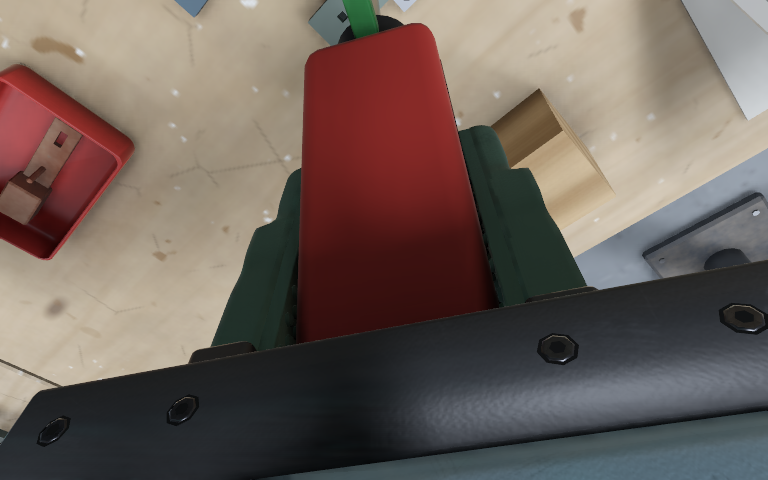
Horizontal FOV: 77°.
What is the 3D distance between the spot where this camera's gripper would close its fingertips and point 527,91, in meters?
0.256

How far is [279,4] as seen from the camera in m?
0.331

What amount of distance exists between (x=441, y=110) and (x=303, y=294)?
0.058 m

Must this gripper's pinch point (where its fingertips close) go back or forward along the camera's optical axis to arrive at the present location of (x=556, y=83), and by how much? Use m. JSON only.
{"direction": "forward", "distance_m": 0.210}

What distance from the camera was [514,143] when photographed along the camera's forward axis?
0.343m

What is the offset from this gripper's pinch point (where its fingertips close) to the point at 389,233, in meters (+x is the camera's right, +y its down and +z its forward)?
(-0.002, 0.019, -0.048)

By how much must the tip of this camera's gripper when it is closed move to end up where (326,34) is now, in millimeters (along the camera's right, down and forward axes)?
(-43, -122, 182)

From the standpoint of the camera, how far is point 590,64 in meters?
0.351

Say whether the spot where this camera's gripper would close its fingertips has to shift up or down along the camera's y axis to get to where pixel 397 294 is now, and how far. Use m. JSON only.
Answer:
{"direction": "down", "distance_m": 0.031}

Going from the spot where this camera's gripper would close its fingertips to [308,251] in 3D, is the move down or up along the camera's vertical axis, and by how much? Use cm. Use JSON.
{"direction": "down", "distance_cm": 2.3}

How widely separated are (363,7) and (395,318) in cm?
10.4

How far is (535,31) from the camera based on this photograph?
13.30 inches

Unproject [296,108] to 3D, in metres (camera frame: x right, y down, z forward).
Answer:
(-0.069, -0.104, 0.379)

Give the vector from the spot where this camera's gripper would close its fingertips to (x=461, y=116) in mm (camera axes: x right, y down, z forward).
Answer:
(58, -77, 228)

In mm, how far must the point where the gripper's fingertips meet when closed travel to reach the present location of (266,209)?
312

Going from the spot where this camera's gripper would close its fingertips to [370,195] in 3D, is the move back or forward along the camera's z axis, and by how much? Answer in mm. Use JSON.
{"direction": "back", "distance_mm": 41}

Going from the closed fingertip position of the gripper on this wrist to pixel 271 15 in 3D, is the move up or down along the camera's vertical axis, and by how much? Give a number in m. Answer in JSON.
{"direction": "up", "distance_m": 0.136}

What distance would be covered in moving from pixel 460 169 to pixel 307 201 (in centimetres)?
3.7

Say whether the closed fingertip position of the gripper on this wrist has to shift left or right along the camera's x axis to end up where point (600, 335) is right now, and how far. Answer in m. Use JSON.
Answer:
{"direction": "right", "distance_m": 0.023}

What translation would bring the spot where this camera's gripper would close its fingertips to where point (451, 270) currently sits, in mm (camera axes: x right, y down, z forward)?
(10, 26, -57)
